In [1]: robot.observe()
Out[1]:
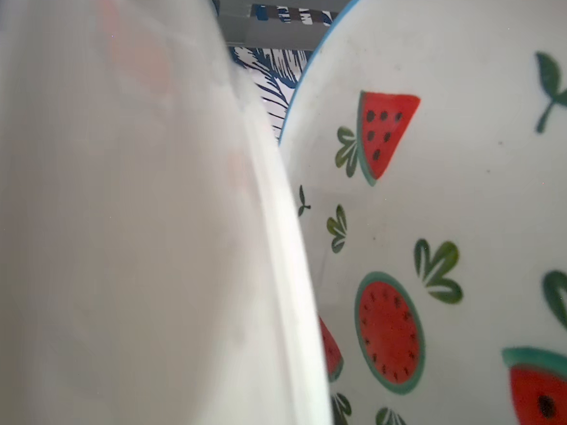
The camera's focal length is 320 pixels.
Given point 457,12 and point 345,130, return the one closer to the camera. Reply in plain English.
In the comparison between point 457,12 and point 345,130, the closer to the camera is point 457,12.

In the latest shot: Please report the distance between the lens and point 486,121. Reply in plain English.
Seen from the camera, point 486,121 lies at a depth of 0.080 meters.

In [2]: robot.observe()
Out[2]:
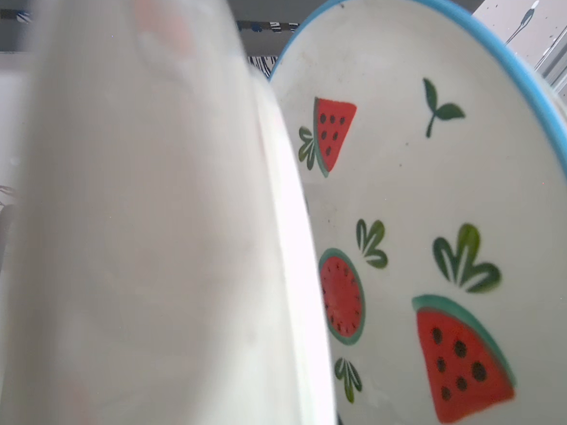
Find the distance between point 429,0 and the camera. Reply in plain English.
Seen from the camera, point 429,0 lies at a depth of 0.082 meters.

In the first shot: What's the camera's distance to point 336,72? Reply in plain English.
The camera is separated from point 336,72 by 0.126 meters.

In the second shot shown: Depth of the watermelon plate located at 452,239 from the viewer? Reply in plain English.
The watermelon plate located at 452,239 sits 0.096 meters from the camera.

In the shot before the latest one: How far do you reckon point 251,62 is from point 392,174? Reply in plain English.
The actual distance between point 251,62 and point 392,174 is close to 0.294 meters.

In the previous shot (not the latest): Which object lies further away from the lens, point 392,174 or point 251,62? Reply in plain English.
Of point 392,174 and point 251,62, the camera is farther from point 251,62.

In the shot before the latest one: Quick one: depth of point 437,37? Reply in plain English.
The camera depth at point 437,37 is 0.088 meters.

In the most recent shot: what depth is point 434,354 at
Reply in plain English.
The distance between the lens and point 434,354 is 0.104 meters.

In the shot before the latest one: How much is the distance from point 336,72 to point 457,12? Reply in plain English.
Point 457,12 lies at a distance from point 336,72 of about 0.050 meters.

